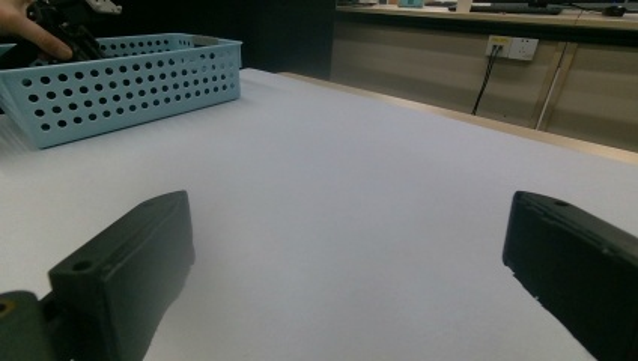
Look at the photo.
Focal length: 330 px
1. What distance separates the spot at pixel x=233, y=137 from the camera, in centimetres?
38.7 centimetres.
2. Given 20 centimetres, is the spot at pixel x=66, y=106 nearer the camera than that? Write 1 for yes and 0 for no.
0
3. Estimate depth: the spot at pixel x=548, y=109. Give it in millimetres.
1265 millimetres.
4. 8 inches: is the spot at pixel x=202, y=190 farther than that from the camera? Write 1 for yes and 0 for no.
1
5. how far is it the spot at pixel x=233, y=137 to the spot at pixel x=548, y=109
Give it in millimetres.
1351 millimetres.
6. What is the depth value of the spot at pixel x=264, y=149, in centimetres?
35.8 centimetres.
